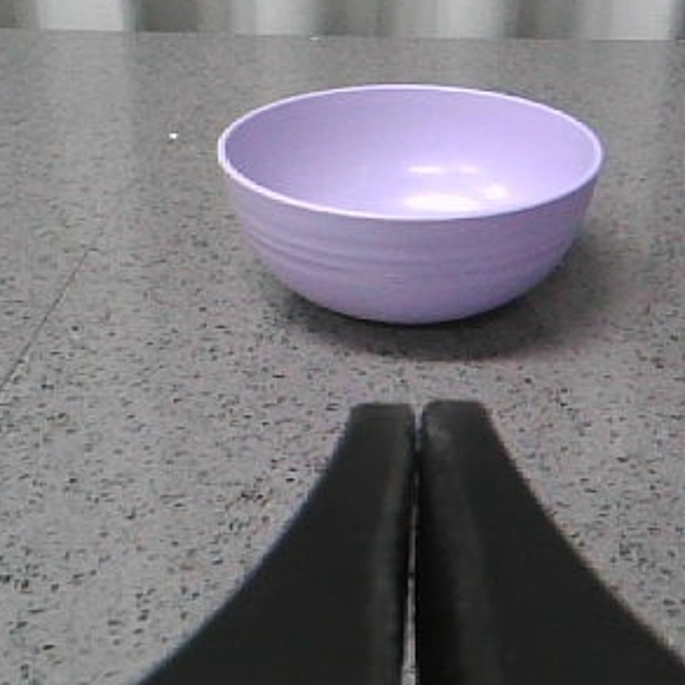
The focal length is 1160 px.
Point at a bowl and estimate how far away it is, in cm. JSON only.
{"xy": [460, 233], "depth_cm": 34.6}
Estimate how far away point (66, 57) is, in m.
0.702
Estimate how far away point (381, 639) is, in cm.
7.5
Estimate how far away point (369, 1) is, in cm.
79.0
